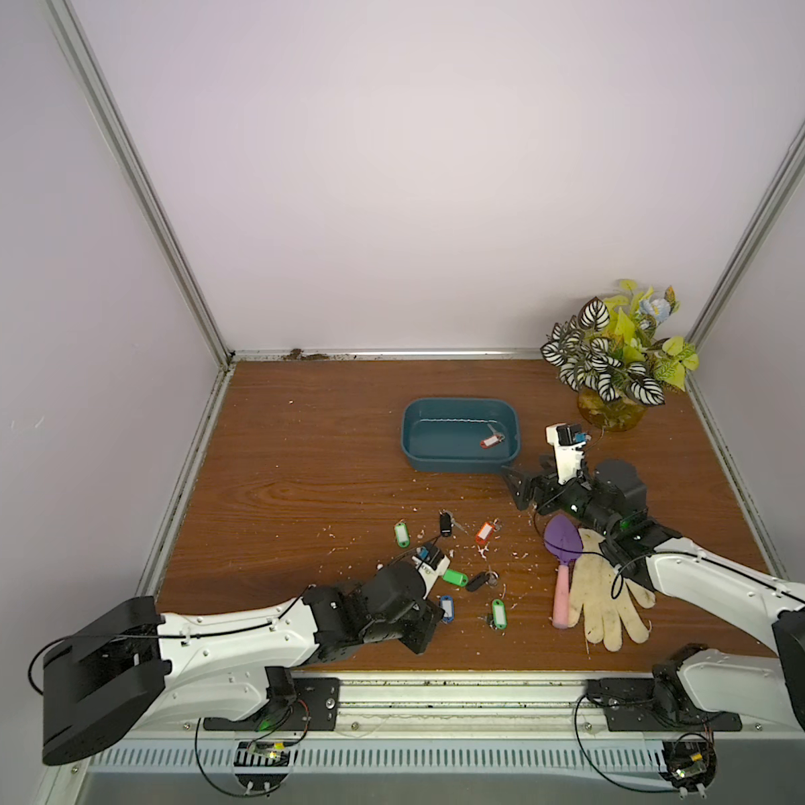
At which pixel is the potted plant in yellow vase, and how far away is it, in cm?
(612, 353), 90.6 cm
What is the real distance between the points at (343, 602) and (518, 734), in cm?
35.4
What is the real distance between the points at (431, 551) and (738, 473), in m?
0.764
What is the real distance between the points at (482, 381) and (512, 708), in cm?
68.8
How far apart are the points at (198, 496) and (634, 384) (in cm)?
89.5
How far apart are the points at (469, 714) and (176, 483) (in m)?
0.759
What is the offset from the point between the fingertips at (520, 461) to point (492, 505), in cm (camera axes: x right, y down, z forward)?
-3.2, 10.4, 12.6
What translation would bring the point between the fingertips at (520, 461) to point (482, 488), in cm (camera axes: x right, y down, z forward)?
-5.0, 7.4, 14.9
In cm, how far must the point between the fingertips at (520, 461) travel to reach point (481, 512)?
17.3
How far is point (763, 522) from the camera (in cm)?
100.2
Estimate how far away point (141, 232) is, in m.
0.969
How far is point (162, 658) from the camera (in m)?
0.449
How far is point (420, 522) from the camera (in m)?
0.951
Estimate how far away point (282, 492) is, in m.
1.000
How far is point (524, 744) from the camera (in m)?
0.722
